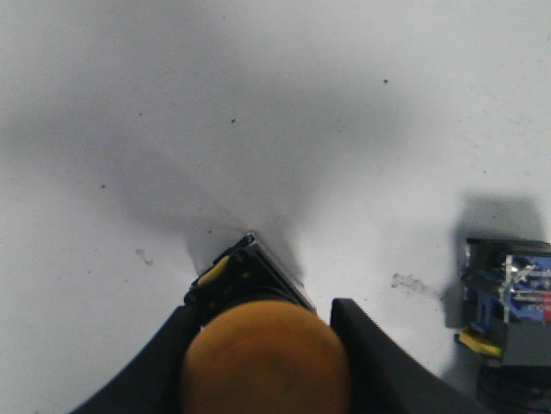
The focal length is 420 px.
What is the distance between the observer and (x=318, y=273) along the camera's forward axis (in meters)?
0.169

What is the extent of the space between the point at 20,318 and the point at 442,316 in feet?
0.545

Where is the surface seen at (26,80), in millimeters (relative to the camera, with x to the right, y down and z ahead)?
(-88, -38, 151)

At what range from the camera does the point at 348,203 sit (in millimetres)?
165

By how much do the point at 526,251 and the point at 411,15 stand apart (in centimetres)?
9.5

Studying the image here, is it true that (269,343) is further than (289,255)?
No

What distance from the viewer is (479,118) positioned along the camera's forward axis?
0.165 meters

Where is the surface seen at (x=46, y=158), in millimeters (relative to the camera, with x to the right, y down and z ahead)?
(-83, -11, 154)

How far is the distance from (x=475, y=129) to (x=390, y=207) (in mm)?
45

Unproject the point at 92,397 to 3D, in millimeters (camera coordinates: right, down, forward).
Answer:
(-28, 32, 65)

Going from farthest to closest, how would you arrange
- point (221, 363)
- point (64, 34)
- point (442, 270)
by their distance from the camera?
point (442, 270)
point (64, 34)
point (221, 363)

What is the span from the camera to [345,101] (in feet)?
0.525

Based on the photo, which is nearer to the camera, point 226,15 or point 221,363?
point 221,363

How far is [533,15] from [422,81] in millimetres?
50

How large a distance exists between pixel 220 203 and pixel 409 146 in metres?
0.076

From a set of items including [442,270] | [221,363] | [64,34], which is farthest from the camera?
[442,270]

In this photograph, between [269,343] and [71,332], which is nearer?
[269,343]

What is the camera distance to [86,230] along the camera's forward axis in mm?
158

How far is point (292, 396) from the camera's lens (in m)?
0.076

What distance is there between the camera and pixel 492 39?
0.528ft

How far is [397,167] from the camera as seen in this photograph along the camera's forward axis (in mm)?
165

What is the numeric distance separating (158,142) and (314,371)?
4.18 inches

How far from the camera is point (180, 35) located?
0.499 feet
